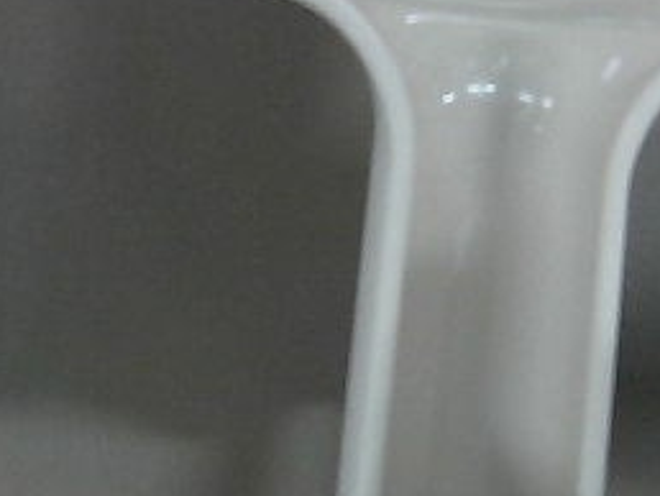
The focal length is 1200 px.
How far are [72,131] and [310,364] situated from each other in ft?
0.186

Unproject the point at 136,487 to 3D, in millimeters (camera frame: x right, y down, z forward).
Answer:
(-35, 43, 214)

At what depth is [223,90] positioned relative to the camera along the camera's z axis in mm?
204

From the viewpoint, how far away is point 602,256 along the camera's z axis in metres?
0.138

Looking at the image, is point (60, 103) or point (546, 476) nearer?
point (546, 476)

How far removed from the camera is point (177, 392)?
8.32 inches

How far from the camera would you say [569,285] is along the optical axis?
139 millimetres

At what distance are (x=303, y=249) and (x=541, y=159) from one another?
2.86 inches

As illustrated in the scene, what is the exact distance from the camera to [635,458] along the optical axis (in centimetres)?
21.7

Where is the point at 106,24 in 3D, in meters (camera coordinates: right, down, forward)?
(-0.037, -0.037, 0.202)

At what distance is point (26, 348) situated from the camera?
209mm

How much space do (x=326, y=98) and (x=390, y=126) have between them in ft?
0.231

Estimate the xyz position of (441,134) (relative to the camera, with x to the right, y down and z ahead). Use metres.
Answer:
(0.013, -0.013, 0.143)

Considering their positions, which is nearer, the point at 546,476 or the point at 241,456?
the point at 546,476

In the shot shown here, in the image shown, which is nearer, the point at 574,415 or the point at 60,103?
the point at 574,415

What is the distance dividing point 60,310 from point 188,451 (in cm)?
3.3

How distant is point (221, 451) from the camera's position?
213mm

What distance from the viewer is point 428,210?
142mm

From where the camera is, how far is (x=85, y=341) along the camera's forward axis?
0.209 m
